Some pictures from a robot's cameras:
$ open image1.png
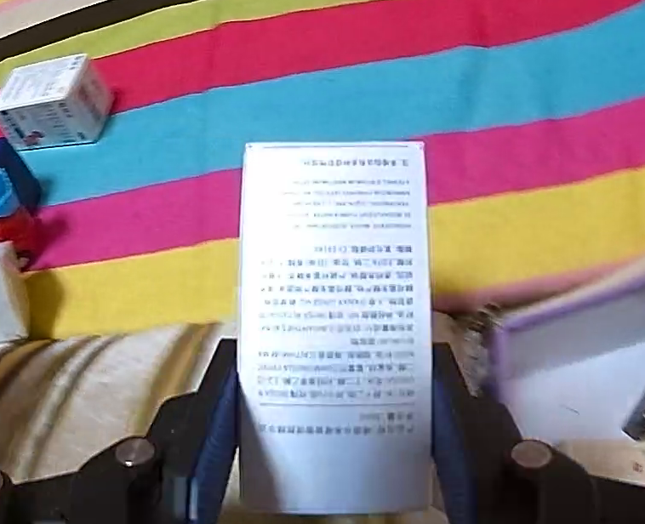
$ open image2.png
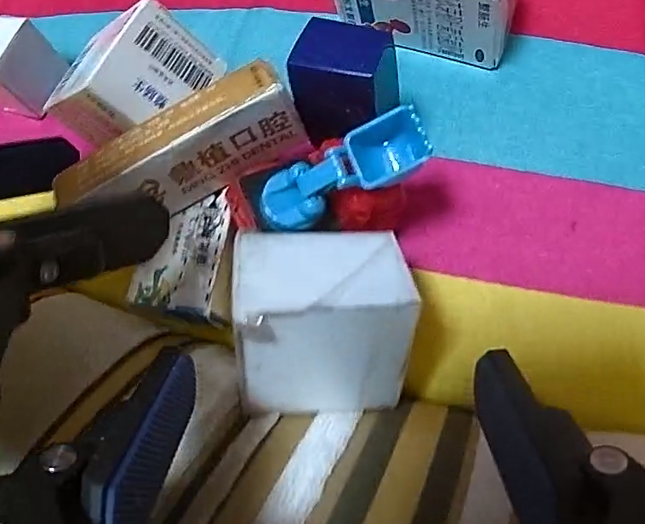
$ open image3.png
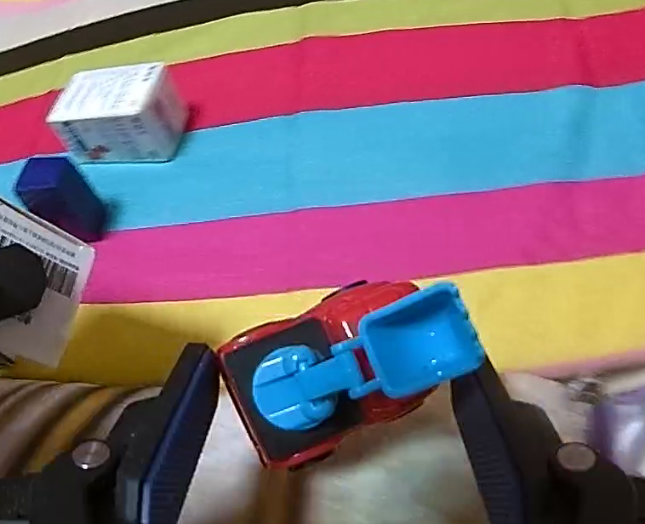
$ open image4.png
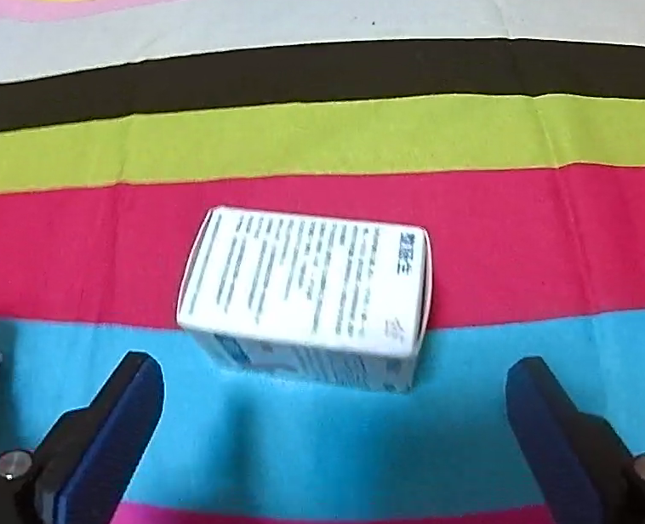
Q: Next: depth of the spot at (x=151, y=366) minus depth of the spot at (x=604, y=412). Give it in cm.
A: -4 cm
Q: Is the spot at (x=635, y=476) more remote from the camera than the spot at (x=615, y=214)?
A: no
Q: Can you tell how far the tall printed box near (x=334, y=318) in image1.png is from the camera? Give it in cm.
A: 10 cm
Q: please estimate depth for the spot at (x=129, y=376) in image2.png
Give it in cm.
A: 15 cm
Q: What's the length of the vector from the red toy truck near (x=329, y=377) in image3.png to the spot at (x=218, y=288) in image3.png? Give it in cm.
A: 14 cm
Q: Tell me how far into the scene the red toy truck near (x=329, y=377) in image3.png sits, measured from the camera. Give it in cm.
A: 10 cm
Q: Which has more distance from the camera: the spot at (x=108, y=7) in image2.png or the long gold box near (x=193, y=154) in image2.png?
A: the spot at (x=108, y=7) in image2.png
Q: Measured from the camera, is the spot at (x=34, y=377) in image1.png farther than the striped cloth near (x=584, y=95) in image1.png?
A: no
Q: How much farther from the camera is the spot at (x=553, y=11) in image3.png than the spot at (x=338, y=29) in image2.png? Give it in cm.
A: 14 cm
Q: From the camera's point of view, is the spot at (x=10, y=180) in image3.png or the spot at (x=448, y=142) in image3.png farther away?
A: the spot at (x=10, y=180) in image3.png
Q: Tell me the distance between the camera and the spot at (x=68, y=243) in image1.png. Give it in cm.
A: 25 cm
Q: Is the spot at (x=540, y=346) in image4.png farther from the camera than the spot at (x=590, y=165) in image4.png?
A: no
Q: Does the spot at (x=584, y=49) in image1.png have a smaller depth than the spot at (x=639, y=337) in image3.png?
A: no
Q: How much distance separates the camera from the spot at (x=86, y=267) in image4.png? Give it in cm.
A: 20 cm
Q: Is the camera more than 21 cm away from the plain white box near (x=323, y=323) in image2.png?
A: no
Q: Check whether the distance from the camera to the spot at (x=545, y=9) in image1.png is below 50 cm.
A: yes
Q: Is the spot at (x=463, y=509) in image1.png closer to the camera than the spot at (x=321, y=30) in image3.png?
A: yes
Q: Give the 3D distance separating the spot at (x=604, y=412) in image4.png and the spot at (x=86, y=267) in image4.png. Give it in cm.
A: 20 cm
